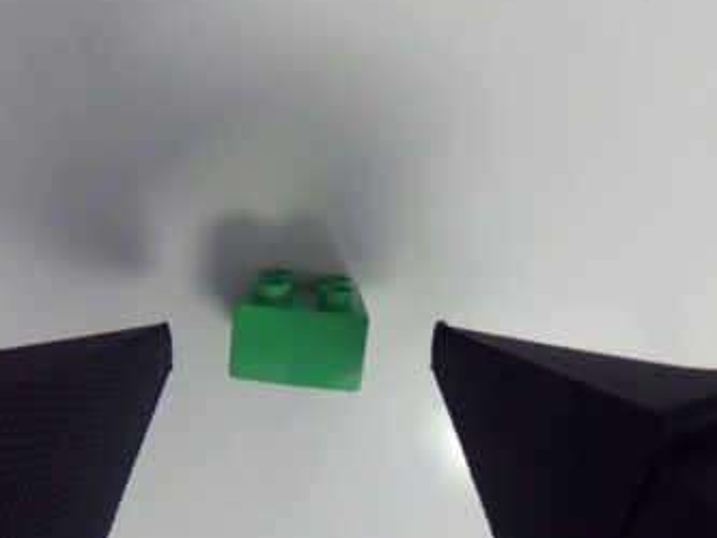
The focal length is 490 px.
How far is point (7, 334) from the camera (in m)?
0.15
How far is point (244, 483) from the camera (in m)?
0.14
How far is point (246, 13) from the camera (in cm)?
13.9
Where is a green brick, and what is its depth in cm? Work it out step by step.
Position in the image: (300, 321)
Endpoints: (234, 322), (365, 336)
Span in the image = √((365 - 234)² + (336 - 322)²) = 132 px
Physical span ≈ 3.0 cm
Distance = focal length · physical span / span in the image = 490 · 3.0 / 132 = 11.1 cm
